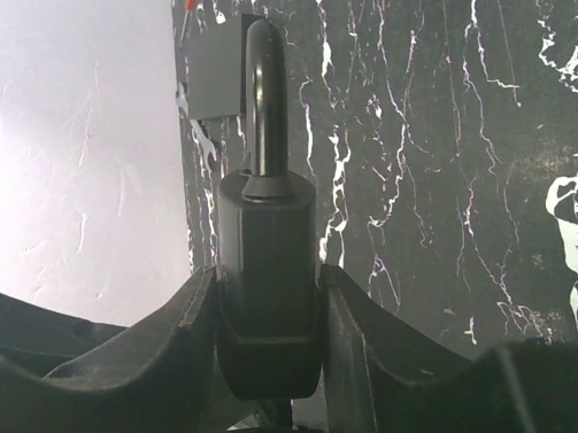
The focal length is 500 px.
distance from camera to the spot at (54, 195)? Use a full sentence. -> Seen from the camera, the spot at (54, 195) lies at a depth of 70.4 centimeters.
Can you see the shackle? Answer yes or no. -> Yes.
